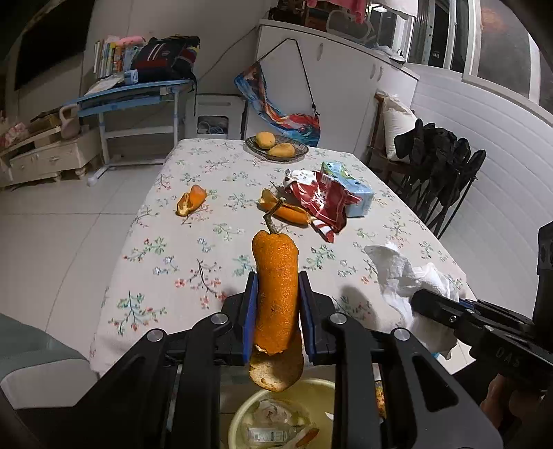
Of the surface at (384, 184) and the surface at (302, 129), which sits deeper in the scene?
the surface at (302, 129)
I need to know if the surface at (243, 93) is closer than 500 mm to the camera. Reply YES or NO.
NO
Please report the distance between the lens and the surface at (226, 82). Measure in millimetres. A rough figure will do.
1163 mm
